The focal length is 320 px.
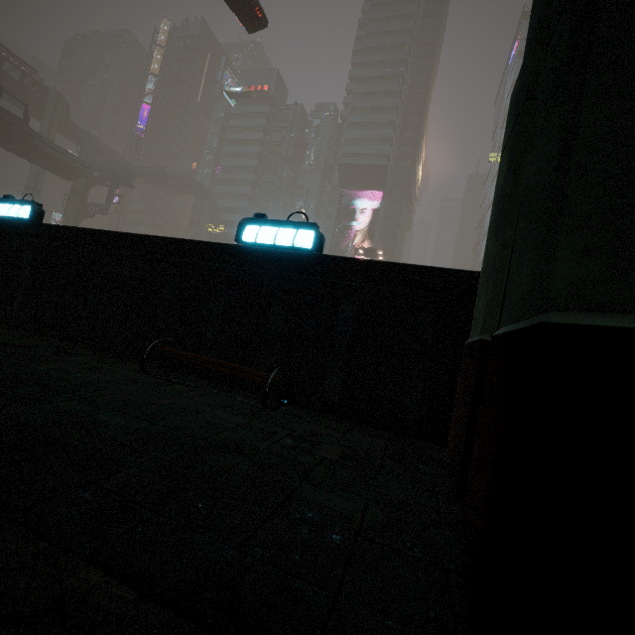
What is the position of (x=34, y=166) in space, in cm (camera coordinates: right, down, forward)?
(-4678, -2499, 5244)

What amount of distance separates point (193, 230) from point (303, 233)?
74.0 m

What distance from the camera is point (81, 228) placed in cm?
564

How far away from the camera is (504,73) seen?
7675cm

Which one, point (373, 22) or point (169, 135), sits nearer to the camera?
point (373, 22)

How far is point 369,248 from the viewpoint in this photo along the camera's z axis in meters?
43.3

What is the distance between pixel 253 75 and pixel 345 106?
21.3 m

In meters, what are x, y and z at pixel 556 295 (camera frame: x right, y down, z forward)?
(0.85, -0.08, 1.14)

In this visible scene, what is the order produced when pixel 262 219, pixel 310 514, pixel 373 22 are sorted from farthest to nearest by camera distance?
1. pixel 373 22
2. pixel 262 219
3. pixel 310 514

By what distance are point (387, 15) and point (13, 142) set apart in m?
64.5

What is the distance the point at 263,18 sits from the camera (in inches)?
787

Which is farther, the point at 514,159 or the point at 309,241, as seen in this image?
the point at 309,241

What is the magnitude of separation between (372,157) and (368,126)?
20.3 ft

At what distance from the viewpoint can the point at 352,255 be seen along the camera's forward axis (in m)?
78.9

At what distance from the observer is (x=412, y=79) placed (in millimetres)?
62750

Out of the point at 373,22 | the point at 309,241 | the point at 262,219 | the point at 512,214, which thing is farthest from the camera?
the point at 373,22

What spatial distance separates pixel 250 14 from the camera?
1978 cm

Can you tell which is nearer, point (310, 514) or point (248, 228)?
point (310, 514)

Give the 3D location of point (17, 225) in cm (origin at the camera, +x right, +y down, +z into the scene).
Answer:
(-585, -179, 619)

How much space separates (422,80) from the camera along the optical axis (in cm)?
6212

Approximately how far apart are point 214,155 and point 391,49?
40984 millimetres

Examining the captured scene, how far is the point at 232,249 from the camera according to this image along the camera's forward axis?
465cm

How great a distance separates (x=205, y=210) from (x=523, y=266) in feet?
257
